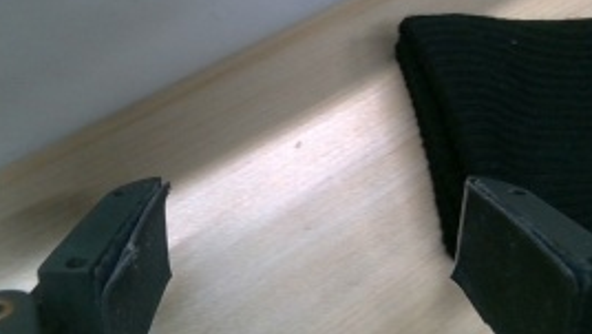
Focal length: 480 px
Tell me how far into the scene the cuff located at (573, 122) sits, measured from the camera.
6.0 inches

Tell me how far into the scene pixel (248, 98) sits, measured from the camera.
5.6 inches

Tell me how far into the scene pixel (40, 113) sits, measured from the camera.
4.2 inches

